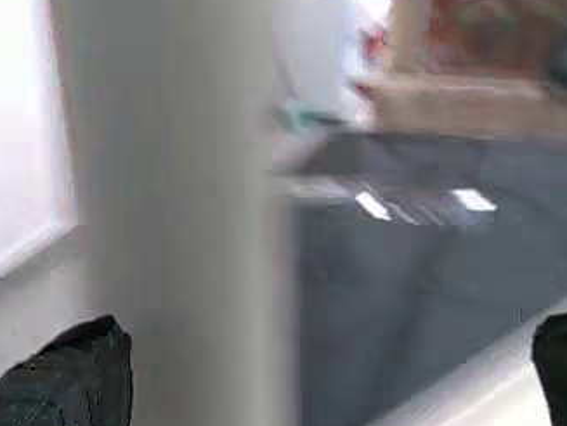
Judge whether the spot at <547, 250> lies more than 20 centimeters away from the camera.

yes

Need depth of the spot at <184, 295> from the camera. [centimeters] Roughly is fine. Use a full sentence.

The spot at <184, 295> lies at roughly 10 centimeters from the camera.

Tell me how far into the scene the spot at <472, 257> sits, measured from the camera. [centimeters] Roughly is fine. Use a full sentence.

In this image, the depth of the spot at <472, 257> is roughly 39 centimeters.

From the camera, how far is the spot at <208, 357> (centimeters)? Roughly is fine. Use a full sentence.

The camera is separated from the spot at <208, 357> by 11 centimeters.

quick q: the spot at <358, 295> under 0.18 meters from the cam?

no

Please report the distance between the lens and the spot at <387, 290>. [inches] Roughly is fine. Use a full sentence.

The camera sees the spot at <387, 290> at a depth of 14 inches.

